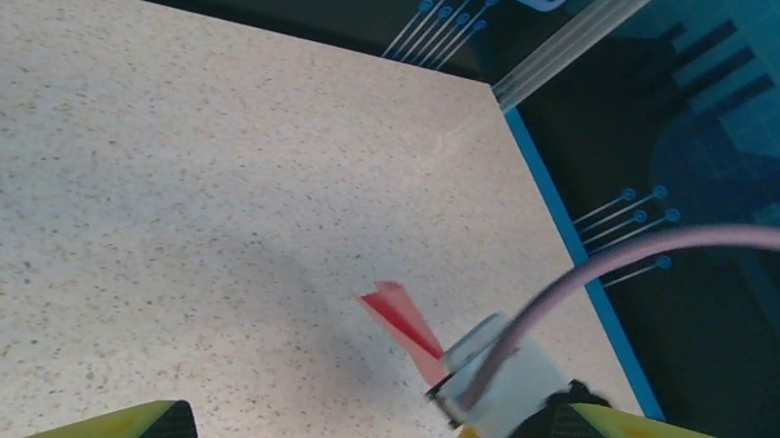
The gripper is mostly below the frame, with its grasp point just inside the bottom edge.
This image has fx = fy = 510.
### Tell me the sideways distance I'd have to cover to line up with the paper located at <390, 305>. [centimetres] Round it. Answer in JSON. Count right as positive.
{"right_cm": 1}

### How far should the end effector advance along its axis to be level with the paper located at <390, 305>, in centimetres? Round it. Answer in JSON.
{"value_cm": 24}

